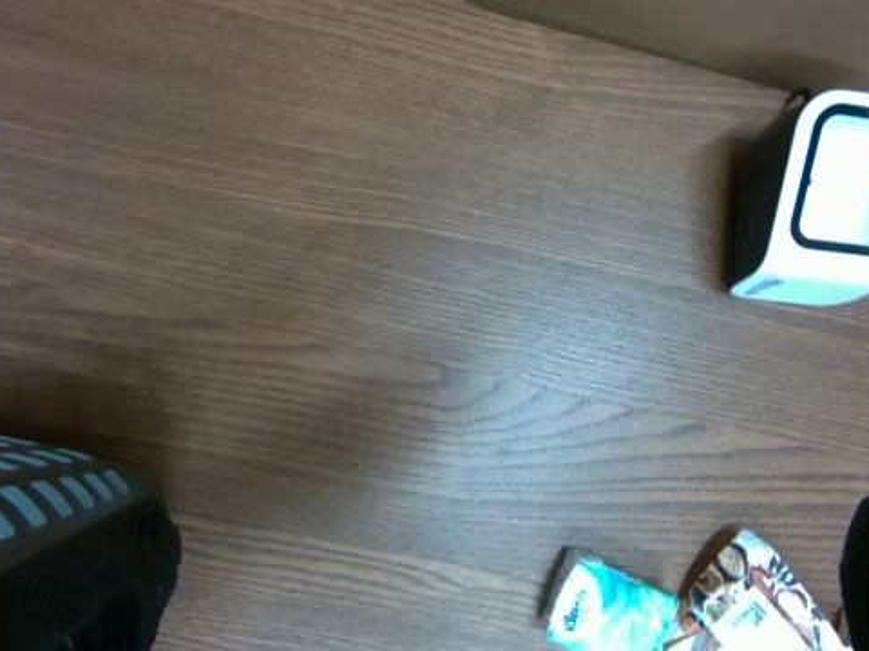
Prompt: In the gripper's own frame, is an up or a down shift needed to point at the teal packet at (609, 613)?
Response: down

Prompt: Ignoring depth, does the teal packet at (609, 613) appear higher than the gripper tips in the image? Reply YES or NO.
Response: NO

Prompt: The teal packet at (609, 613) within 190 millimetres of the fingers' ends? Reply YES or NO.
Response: NO

